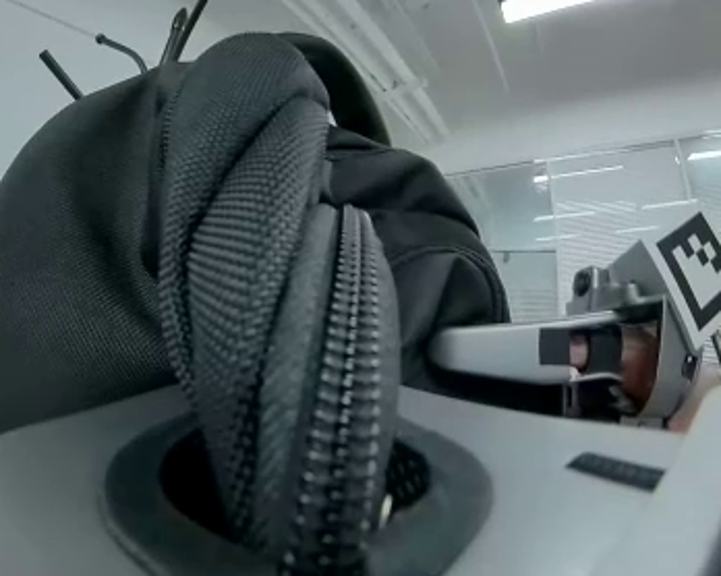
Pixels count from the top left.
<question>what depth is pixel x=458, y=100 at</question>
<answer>approximately 276.5 cm</answer>
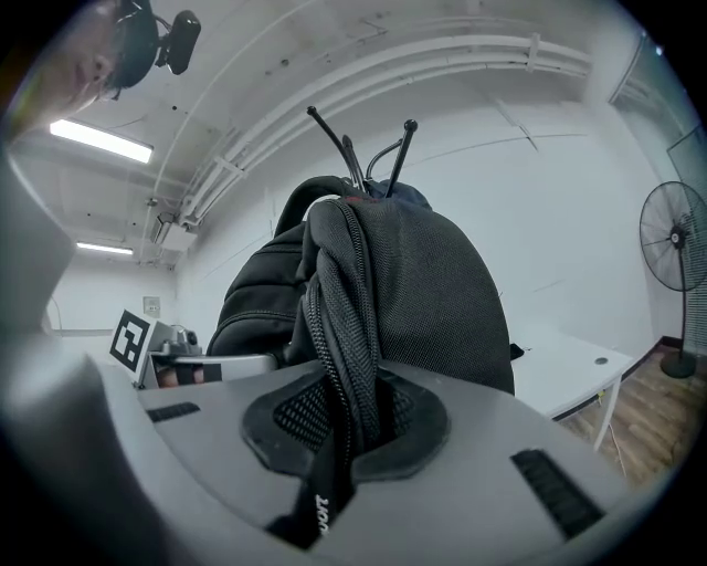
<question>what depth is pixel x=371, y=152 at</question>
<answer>approximately 122.9 cm</answer>
